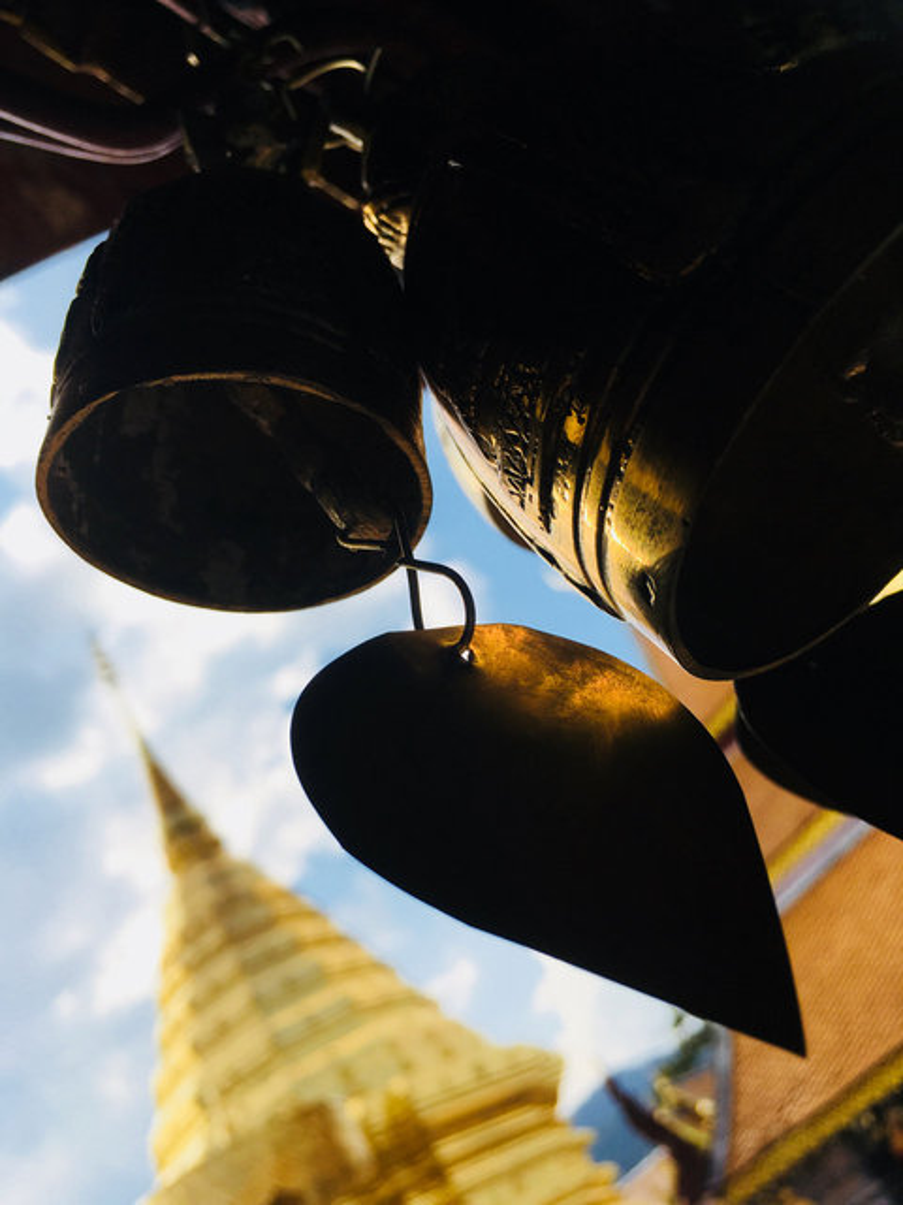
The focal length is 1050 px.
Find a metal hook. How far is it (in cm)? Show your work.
Pixel: (414, 584)
Opposite edges: (339, 535), (473, 658)
Apparent size = √((473 − 339)² + (658 − 535)²) = 182 px
Real size ≈ 3.8 cm
Depth = focal length × real size ÷ apparent size = 1050 × 3.8 ÷ 182 = 21.9 cm
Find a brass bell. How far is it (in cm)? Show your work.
Pixel: (237, 400)
Opposite edges: (230, 174), (241, 607)
Apparent size = √((241 − 230)² + (607 − 174)²) = 433 px
Real size ≈ 9.4 cm
Depth = focal length × real size ÷ apparent size = 1050 × 9.4 ÷ 433 = 22.8 cm
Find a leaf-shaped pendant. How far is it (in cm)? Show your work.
Pixel: (552, 810)
Opposite edges: (322, 671), (789, 964)
Apparent size = √((789 − 322)² + (964 − 671)²) = 551 px
Real size ≈ 11.2 cm
Depth = focal length × real size ÷ apparent size = 1050 × 11.2 ÷ 551 = 21.3 cm
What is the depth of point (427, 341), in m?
0.22
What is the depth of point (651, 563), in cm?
17.3
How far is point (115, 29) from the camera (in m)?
0.32
